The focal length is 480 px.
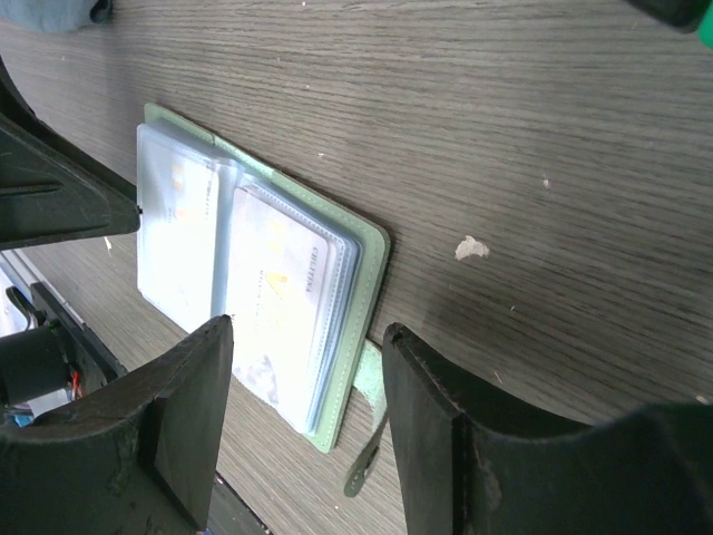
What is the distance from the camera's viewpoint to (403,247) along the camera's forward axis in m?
0.15

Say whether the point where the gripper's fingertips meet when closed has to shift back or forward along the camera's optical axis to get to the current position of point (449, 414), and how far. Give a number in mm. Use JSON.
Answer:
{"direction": "back", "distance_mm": 69}

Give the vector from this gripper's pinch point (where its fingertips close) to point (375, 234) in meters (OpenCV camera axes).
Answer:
(0.022, -0.031, 0.009)

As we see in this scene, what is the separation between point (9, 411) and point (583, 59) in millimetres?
462

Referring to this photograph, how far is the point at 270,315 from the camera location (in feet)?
0.62

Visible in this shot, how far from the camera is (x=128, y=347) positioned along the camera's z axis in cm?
34.4

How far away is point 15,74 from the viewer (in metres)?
0.39

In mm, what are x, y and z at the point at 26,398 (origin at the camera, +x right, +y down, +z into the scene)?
(-288, 114, 392)

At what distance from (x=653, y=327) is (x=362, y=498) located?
0.434 feet

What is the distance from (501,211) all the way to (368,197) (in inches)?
1.81

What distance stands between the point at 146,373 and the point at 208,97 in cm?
14.7

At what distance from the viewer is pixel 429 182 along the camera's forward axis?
141 mm

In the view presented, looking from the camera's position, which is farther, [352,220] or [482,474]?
[352,220]

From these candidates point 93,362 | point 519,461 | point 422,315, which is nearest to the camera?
point 519,461

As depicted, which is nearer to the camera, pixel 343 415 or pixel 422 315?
pixel 422 315

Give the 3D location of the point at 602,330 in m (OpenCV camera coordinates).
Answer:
(0.058, 0.015, 0.119)

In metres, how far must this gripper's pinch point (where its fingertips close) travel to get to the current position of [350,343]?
0.03

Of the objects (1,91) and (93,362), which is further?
(93,362)

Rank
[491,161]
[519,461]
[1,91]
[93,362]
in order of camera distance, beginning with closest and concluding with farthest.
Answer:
[519,461]
[491,161]
[1,91]
[93,362]

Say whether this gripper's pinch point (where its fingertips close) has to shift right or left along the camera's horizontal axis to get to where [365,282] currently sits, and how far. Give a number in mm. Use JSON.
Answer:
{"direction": "right", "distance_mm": 19}

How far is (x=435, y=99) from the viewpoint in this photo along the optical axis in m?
0.14

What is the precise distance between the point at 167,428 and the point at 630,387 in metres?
0.10

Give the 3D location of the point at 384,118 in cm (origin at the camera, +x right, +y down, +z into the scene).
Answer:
(0.8, -4.5, 14.7)

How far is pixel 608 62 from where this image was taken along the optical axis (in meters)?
0.11

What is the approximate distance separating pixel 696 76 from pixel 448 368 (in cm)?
7.4

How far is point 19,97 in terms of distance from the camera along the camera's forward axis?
9.12 inches

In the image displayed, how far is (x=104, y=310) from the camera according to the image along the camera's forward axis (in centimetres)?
36.3
